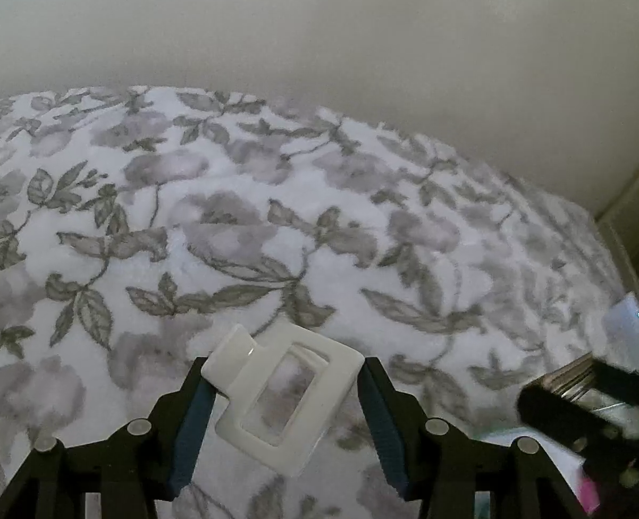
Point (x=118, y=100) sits 27.2 cm from the camera.
